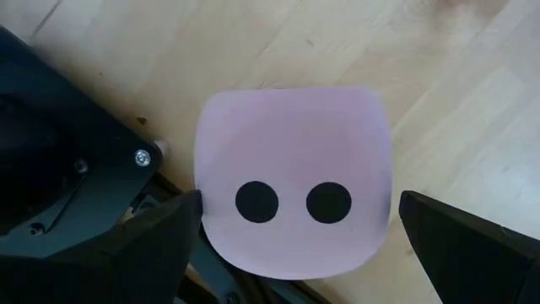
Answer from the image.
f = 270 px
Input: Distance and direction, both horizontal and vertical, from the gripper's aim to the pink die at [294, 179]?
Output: Getting the TCP in line with the pink die at [294, 179] takes 0.2 centimetres to the left and 0.9 centimetres up.
